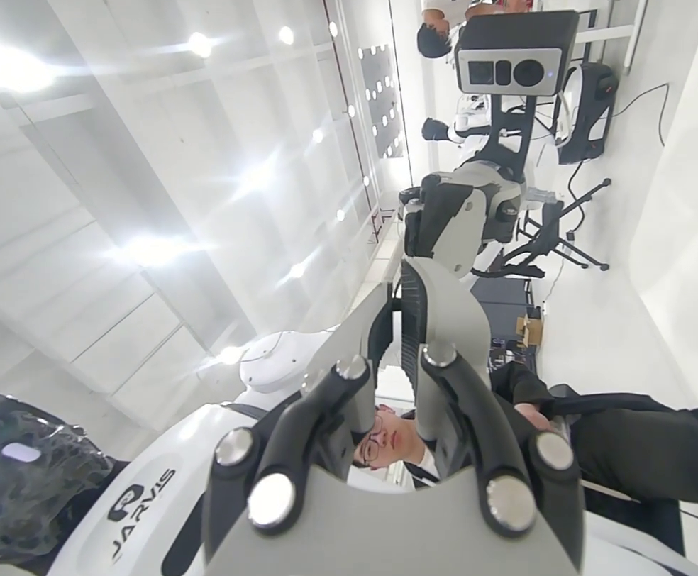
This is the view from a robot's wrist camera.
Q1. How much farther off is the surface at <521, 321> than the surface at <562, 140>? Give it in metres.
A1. 2.18

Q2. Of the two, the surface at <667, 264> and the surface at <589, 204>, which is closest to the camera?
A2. surface at <667, 264>

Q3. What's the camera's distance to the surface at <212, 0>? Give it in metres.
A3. 3.63

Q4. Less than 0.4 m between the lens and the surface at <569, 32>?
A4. yes

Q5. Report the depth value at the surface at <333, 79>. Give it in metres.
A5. 5.22

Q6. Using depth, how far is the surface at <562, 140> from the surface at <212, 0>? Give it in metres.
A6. 3.98

